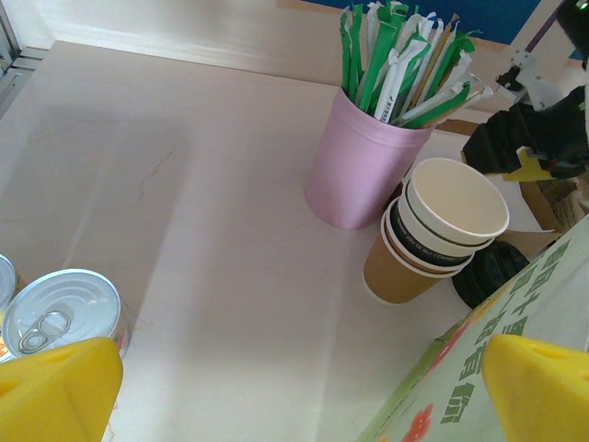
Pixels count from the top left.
left or right from the gripper to the can at column 60, row 308 = left
the can at column 60, row 308 offset from the fingertips along pointing direction (millimeters) = 141
